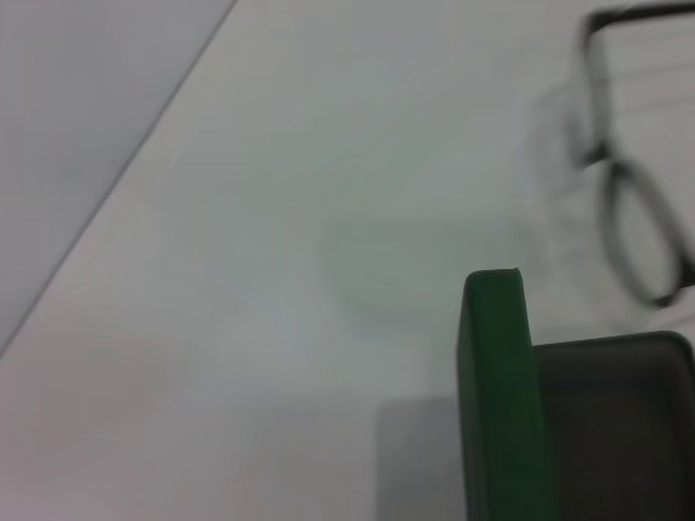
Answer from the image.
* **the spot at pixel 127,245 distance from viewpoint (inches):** 14.6
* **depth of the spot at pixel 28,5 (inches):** 11.9
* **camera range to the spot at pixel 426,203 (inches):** 14.0
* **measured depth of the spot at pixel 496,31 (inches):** 15.9
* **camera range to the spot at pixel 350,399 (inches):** 12.3
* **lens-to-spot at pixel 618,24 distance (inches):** 15.4
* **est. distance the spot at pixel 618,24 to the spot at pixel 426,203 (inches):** 5.8
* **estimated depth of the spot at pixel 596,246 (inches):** 12.9
